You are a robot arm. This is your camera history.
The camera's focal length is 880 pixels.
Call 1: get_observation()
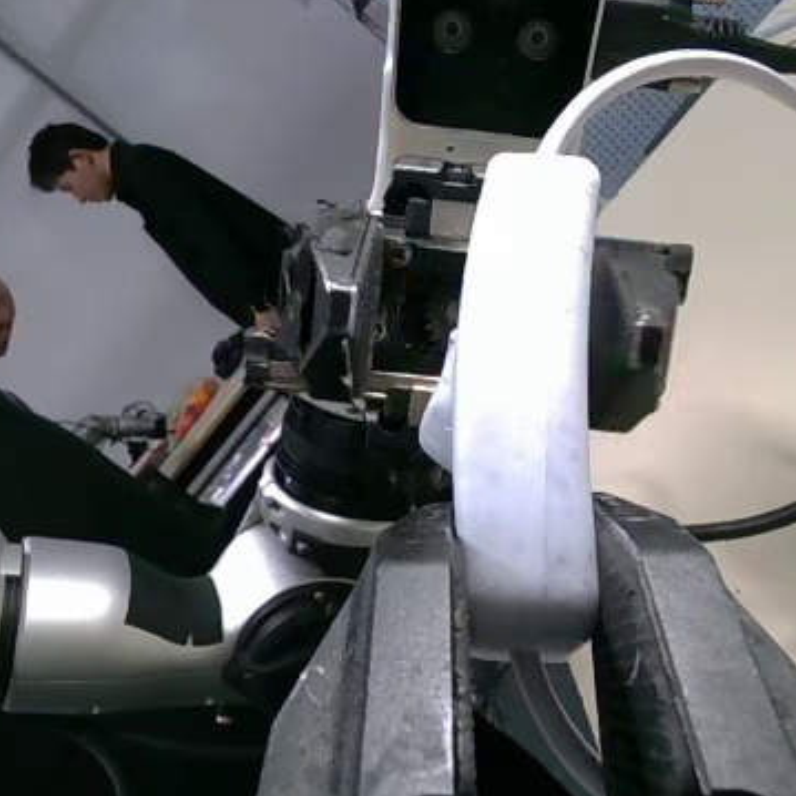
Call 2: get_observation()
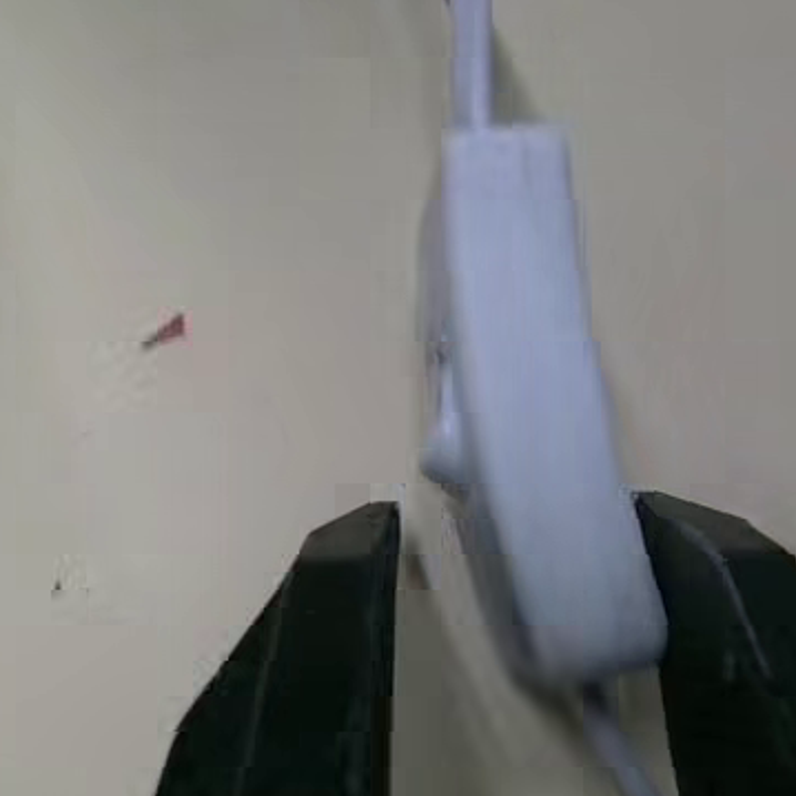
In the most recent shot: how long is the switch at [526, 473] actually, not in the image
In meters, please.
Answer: 0.056 m
